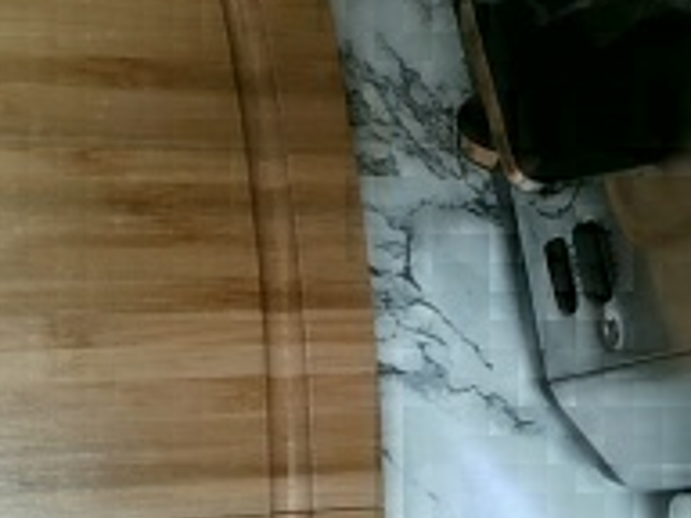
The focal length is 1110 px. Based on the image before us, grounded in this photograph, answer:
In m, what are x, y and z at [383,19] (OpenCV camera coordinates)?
(0.010, -0.063, 0.291)

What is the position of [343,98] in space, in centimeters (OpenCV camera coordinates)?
(0.0, -3.8, 26.5)

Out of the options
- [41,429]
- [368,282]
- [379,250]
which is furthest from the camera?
[379,250]

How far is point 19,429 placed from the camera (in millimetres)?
233

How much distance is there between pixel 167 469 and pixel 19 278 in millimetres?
51

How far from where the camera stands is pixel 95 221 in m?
0.245

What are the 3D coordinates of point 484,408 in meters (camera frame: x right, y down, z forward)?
(0.034, 0.037, 0.276)

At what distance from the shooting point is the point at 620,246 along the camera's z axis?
0.213 meters

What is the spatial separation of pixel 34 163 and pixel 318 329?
0.072m

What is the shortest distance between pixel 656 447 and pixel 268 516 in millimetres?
83

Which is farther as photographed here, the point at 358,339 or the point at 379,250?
the point at 379,250

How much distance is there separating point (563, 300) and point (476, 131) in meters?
0.041

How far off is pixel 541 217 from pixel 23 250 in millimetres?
113

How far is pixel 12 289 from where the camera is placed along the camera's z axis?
0.783 ft

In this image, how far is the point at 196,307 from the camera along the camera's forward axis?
247mm

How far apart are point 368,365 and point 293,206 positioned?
40mm

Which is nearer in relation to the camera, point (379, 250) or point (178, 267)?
point (178, 267)

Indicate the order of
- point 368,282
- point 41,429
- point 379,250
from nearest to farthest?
point 41,429 < point 368,282 < point 379,250

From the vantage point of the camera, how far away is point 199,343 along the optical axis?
0.805ft

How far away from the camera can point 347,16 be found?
290 millimetres

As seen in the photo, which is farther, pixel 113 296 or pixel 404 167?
pixel 404 167

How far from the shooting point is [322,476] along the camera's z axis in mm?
245

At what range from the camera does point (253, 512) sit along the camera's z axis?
0.789 feet
